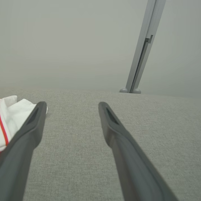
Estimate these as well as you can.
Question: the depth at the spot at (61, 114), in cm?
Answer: 28.8 cm

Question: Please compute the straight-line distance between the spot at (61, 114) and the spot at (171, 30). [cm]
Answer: 59.3 cm

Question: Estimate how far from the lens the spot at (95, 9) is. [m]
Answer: 0.531 m

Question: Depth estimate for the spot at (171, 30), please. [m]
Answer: 0.611 m

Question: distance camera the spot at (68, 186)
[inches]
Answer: 6.8 in

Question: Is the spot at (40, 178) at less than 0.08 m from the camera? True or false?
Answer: false

